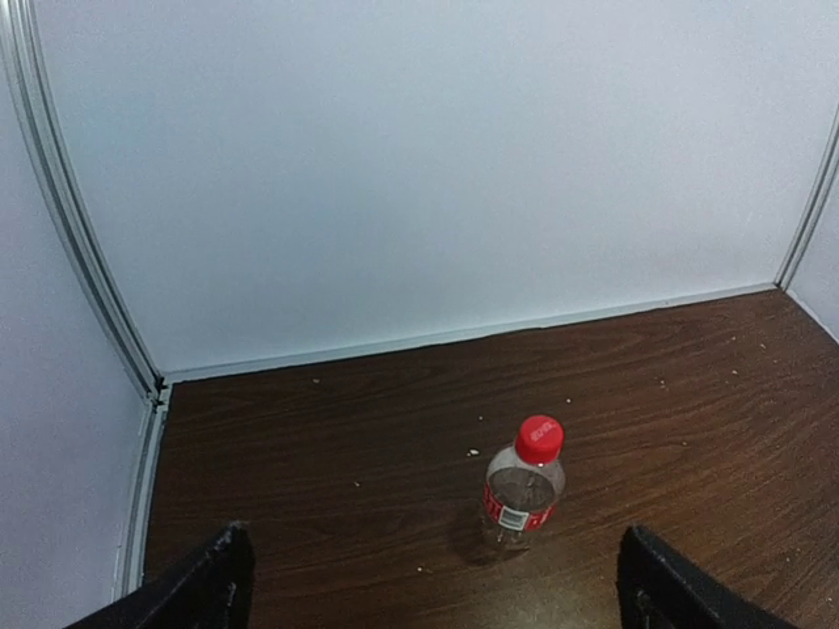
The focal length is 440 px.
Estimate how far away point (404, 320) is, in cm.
58.6
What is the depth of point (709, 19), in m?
0.392
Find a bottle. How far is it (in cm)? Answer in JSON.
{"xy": [526, 475], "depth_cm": 29.5}
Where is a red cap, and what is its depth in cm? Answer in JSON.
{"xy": [540, 439], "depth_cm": 27.7}
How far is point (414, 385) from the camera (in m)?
0.530
